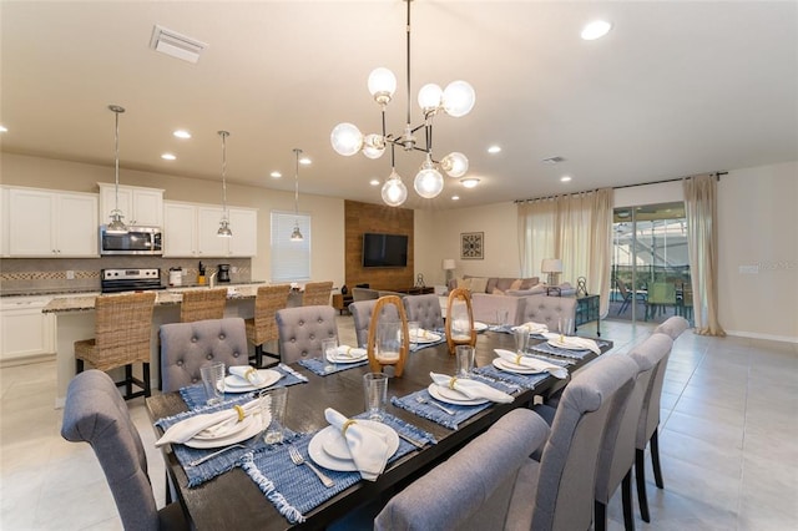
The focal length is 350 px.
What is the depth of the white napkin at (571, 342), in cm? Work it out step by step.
Endpoints: (545, 338), (599, 347)
True size ≈ 34.6 cm
Apparent size = sqrt((599 - 545)^2 + (347 - 338)^2) = 55 px
Distance from the camera = focal length * true size / apparent size = 350 * 34.6 / 55 = 220.2 cm
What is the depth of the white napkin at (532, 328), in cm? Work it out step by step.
Endpoints: (518, 326), (549, 330)
True size ≈ 23.2 cm
Apparent size = sqrt((549 - 518)^2 + (330 - 326)^2) = 31 px
Distance from the camera = focal length * true size / apparent size = 350 * 23.2 / 31 = 261.9 cm
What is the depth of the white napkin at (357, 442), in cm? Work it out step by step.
Endpoints: (329, 407), (375, 480)
True size ≈ 24.9 cm
Apparent size = sqrt((375 - 329)^2 + (480 - 407)^2) = 86 px
Distance from the camera = focal length * true size / apparent size = 350 * 24.9 / 86 = 101.3 cm
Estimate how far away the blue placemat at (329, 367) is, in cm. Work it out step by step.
Endpoints: (298, 361), (364, 365)
True size ≈ 34.6 cm
Apparent size = sqrt((364 - 298)^2 + (365 - 361)^2) = 66 px
Distance from the camera = focal length * true size / apparent size = 350 * 34.6 / 66 = 183.5 cm
